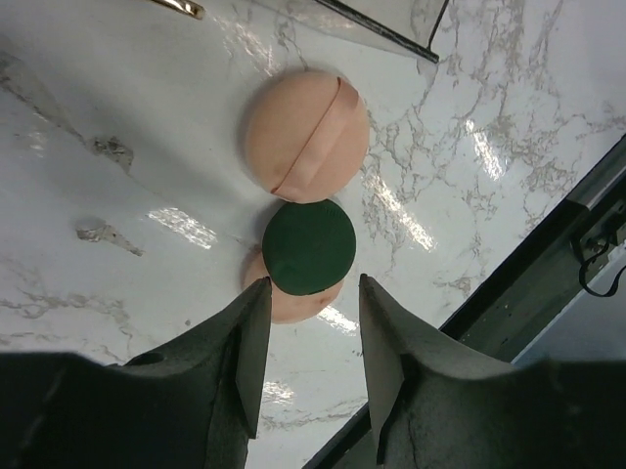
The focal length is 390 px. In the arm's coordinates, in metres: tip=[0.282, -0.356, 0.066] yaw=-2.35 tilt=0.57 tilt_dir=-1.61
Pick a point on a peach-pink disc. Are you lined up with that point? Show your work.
Peach-pink disc: at (284, 301)
Going straight down, the gripper lands at: (277, 236)
Error right in the image ≈ 0.001 m
Error up in the image ≈ -0.040 m
Image right, in the arm's axes = (cos(yaw), sin(yaw)) = (cos(-2.35), sin(-2.35)) = (-0.703, -0.711)
Image up, in the arm's axes = (-sin(yaw), cos(yaw)) = (0.711, -0.703)
Move = error right · image right + error up · image up = 0.001 · (-0.703, -0.711) + (-0.040) · (0.711, -0.703) = (-0.029, 0.027) m
Goal = tip + move = (0.282, -0.356) + (-0.029, 0.027) = (0.253, -0.329) m
Distance to move = √((-0.029)² + 0.027²) = 0.040 m
Lined up (within 0.02 m)? 0.040 ≥ 0.02, so no
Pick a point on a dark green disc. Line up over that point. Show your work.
Dark green disc: at (310, 245)
Going straight down, the gripper lands at: (277, 236)
Error right in the image ≈ 0.016 m
Error up in the image ≈ -0.007 m
Image right, in the arm's axes = (cos(yaw), sin(yaw)) = (cos(-2.35), sin(-2.35)) = (-0.703, -0.711)
Image up, in the arm's axes = (-sin(yaw), cos(yaw)) = (0.711, -0.703)
Move = error right · image right + error up · image up = 0.016 · (-0.703, -0.711) + (-0.007) · (0.711, -0.703) = (-0.016, -0.006) m
Goal = tip + move = (0.282, -0.356) + (-0.016, -0.006) = (0.266, -0.362) m
Distance to move = √((-0.016)² + (-0.006)²) = 0.017 m
Lined up to begin with (within 0.02 m)? 0.017 < 0.02, so yes
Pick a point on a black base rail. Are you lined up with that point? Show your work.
Black base rail: at (548, 264)
Going straight down, the gripper lands at: (277, 236)
Error right in the image ≈ 0.263 m
Error up in the image ≈ -0.104 m
Image right, in the arm's axes = (cos(yaw), sin(yaw)) = (cos(-2.35), sin(-2.35)) = (-0.703, -0.711)
Image up, in the arm's axes = (-sin(yaw), cos(yaw)) = (0.711, -0.703)
Move = error right · image right + error up · image up = 0.263 · (-0.703, -0.711) + (-0.104) · (0.711, -0.703) = (-0.259, -0.114) m
Goal = tip + move = (0.282, -0.356) + (-0.259, -0.114) = (0.023, -0.470) m
Distance to move = √((-0.259)² + (-0.114)²) = 0.283 m
Lined up (within 0.02 m)? 0.283 ≥ 0.02, so no
